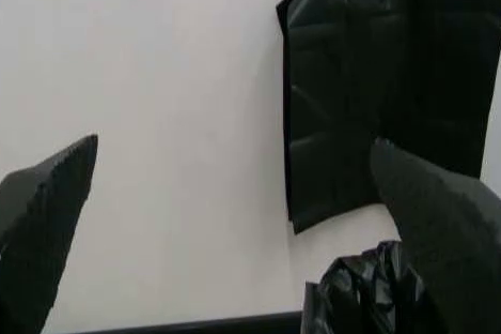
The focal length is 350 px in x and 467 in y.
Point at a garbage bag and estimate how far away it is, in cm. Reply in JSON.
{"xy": [392, 24], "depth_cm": 49.1}
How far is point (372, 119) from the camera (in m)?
0.530
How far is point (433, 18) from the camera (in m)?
0.483
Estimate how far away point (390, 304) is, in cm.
36.8
